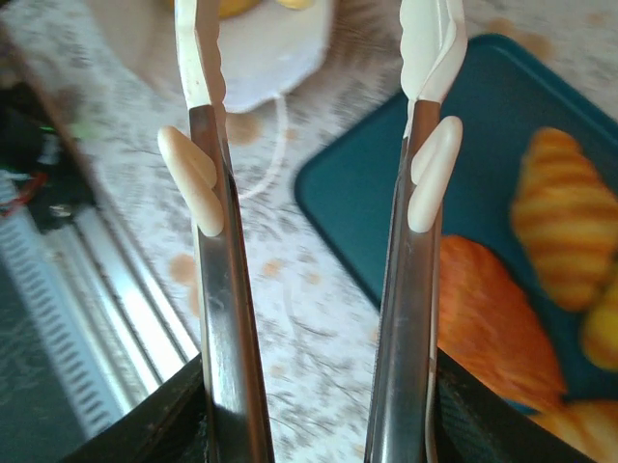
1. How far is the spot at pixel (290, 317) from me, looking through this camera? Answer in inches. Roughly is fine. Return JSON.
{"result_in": 14}
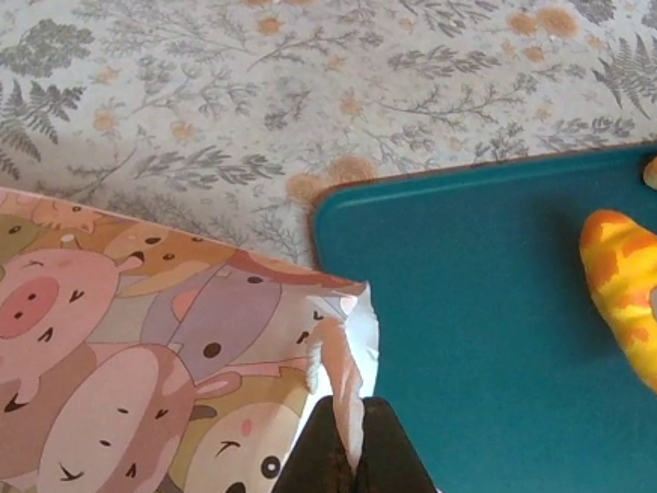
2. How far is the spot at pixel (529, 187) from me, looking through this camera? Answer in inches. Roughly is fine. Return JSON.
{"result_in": 19}
